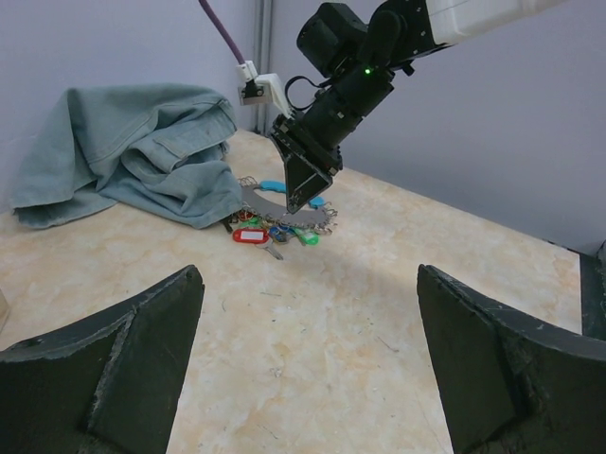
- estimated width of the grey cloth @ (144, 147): 0.16 m
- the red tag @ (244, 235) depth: 0.51 m
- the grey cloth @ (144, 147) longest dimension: 0.27 m
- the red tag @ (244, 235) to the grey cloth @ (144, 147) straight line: 0.20 m
